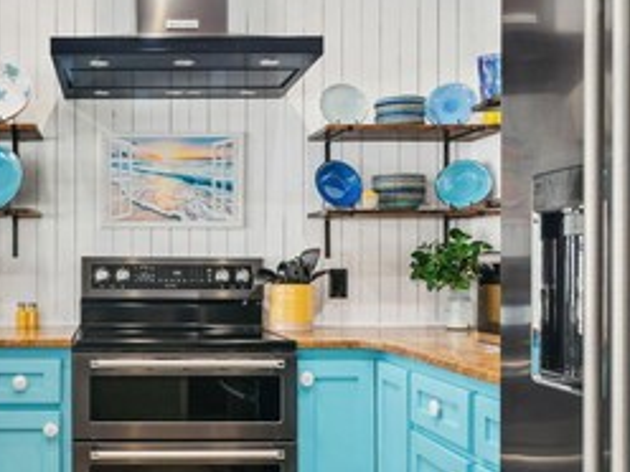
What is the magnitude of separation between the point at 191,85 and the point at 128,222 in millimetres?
613

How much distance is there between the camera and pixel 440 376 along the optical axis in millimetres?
2353

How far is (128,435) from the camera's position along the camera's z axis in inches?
99.6

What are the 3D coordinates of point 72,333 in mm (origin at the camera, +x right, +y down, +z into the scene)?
(-884, 358, 2771)

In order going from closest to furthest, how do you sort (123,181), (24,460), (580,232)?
(580,232) < (24,460) < (123,181)

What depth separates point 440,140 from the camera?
3.50 meters

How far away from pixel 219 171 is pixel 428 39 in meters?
1.04

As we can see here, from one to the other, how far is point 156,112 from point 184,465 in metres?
1.47

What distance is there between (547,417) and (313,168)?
2.21 metres

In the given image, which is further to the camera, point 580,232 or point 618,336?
point 580,232

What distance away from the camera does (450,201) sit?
3445 millimetres

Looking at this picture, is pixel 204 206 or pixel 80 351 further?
pixel 204 206

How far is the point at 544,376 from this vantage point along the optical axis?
4.34ft

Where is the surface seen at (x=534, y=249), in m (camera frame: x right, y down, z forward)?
(0.33, 0.02, 1.35)

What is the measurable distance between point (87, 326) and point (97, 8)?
133 centimetres

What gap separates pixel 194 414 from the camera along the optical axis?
8.47ft

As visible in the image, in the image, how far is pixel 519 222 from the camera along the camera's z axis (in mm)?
1408

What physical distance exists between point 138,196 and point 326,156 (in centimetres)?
80

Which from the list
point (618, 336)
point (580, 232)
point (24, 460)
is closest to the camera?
point (618, 336)

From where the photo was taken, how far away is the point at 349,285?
3.46 m

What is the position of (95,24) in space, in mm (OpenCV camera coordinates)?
(-917, -891, 3217)

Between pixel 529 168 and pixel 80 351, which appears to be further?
pixel 80 351

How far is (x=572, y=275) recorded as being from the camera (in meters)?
1.29
